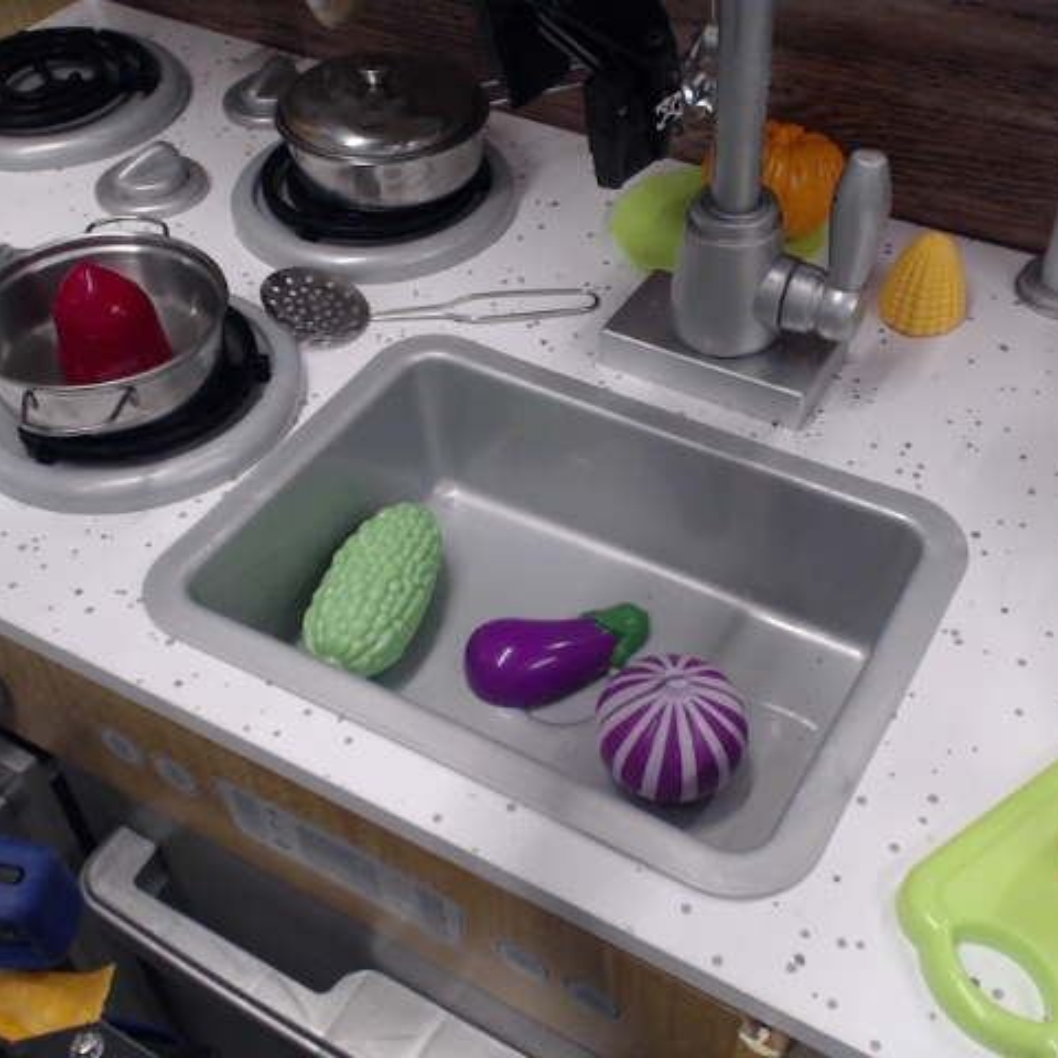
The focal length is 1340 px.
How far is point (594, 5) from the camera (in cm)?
41.3
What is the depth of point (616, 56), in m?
0.417
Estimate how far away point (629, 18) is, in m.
0.408
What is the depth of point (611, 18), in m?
0.409
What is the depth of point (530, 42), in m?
0.471
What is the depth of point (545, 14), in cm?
44.1
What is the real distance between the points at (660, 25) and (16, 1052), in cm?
32.1
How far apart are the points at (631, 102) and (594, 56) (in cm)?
2.2
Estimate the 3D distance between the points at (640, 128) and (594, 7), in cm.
4.8
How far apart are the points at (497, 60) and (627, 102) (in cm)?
7.4
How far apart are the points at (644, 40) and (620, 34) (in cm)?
0.8
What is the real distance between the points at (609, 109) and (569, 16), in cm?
3.0
